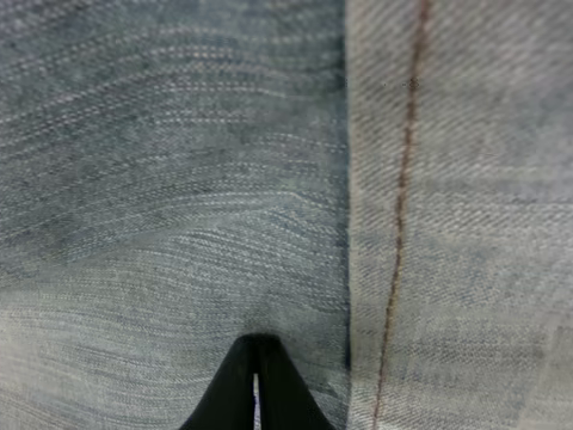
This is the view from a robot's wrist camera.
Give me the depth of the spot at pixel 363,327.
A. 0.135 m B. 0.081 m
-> B
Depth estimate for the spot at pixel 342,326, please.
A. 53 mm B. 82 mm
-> B
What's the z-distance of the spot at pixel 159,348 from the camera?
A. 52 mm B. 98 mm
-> B
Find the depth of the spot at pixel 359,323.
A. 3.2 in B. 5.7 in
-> A
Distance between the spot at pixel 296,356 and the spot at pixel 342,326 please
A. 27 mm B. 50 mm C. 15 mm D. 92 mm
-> C
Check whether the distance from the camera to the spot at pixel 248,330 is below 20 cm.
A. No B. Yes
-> B
